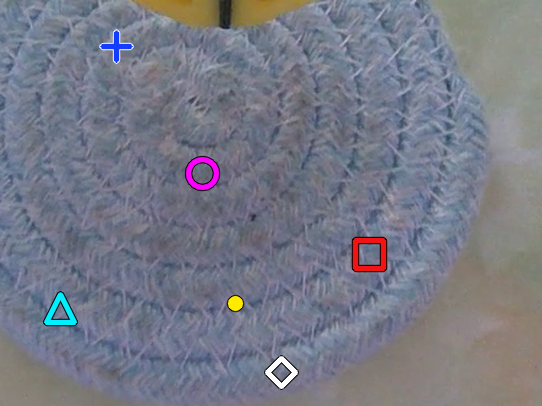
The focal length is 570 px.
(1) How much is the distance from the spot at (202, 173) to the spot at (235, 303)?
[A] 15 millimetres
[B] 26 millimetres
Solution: B
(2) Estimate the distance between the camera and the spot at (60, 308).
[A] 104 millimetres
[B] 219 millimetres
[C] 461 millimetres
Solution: A
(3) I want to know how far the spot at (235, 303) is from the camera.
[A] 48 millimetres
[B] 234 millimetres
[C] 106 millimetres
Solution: C
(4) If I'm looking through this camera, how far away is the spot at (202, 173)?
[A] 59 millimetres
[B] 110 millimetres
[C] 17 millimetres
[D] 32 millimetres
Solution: B
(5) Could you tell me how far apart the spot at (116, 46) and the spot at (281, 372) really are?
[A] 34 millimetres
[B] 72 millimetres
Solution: B
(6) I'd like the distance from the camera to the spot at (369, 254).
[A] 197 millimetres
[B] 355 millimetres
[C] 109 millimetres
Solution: C
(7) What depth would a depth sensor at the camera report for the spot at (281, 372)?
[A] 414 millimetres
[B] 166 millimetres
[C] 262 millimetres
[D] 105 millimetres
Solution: D
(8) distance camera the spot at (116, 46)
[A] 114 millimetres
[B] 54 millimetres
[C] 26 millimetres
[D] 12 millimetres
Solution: A
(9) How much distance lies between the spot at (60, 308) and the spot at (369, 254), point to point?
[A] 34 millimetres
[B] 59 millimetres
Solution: B
